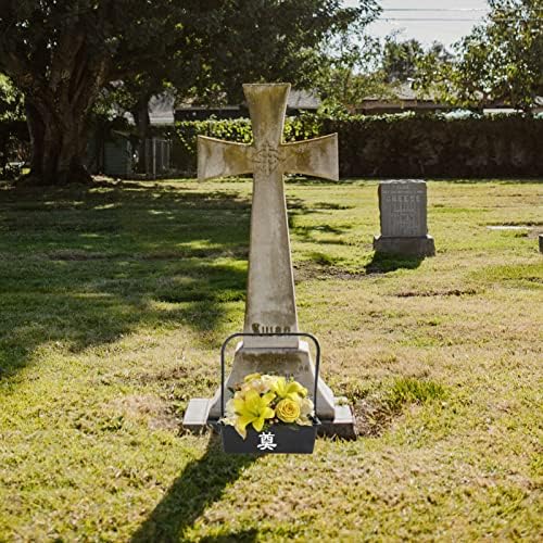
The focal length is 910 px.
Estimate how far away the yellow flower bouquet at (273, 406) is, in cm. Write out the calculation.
Edge pixels: (224, 407), (313, 407)
Real size: about 38.2 cm
Apparent size = 313 - 224 = 89 px
Distance = focal length * real size / apparent size = 910 * 38.2 / 89 = 390.6 cm
